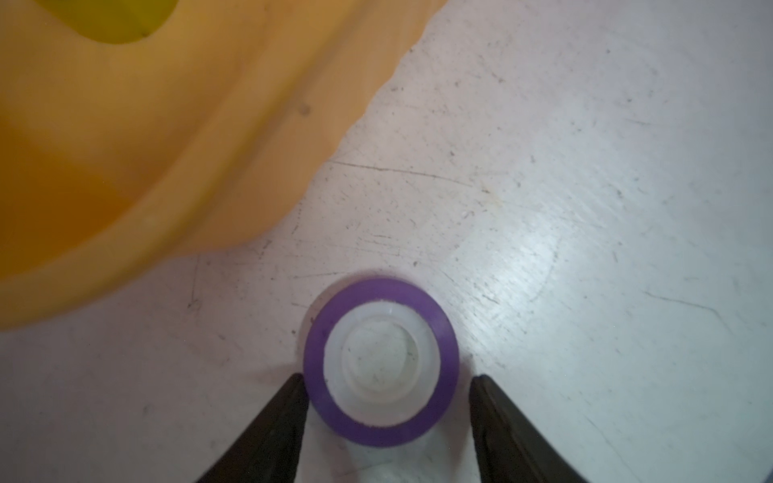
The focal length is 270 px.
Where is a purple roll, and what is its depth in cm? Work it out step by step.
Location: (368, 290)
Edges: (303, 362), (459, 362)
Span in pixels = 459 - 303 = 156 px
Physical span: about 5.5 cm
Depth = focal length * physical span / span in pixels = 270 * 5.5 / 156 = 9.5 cm
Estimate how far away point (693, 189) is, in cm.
10.3
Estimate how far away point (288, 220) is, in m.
0.099
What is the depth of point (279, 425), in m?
0.072
